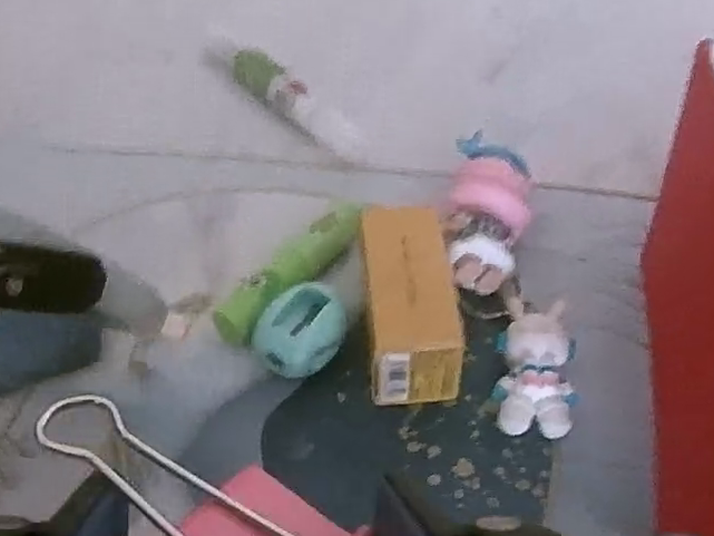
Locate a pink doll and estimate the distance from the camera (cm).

(487,213), 31.6 cm

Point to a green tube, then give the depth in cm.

(290,263), 31.8 cm

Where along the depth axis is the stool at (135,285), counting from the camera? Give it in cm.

Not in frame.

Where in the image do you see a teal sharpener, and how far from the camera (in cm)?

(295,330), 29.6 cm

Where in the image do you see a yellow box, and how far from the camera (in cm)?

(409,302), 27.7 cm

